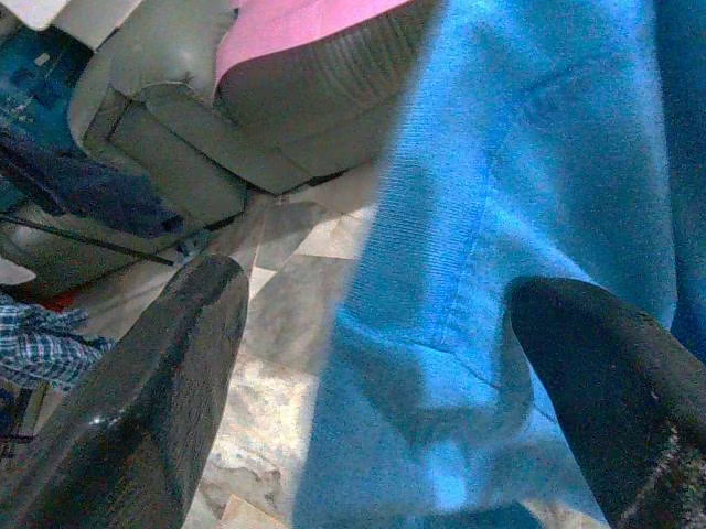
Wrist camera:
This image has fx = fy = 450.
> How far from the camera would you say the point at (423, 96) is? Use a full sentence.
The point at (423, 96) sits 85 mm from the camera.
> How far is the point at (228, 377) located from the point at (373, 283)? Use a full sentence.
The distance separating the point at (228, 377) and the point at (373, 283) is roughly 36 mm.
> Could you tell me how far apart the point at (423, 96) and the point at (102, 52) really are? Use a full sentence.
The distance of the point at (423, 96) from the point at (102, 52) is about 1199 mm.
